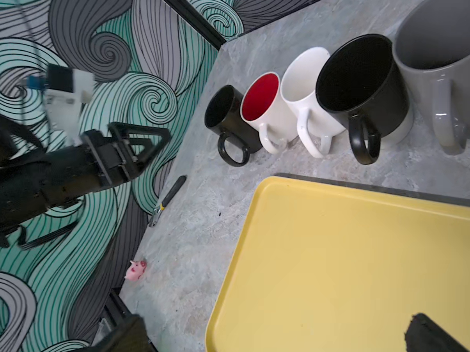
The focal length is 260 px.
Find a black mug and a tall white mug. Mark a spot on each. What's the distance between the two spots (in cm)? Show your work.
Black mug: pixel (345, 85), depth ~ 32.2 cm
Tall white mug: pixel (316, 122), depth ~ 35.3 cm
Gap in the image plane ~ 4.7 cm
Depth gap = 35.3 - 32.2 = 3.1 cm
Distance = sqrt(gap in the image plane**2 + depth gap**2) = sqrt(4.7**2 + 3.1**2) = 5.6 cm
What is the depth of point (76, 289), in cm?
63.6
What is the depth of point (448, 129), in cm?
20.8
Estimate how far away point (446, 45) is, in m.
0.250
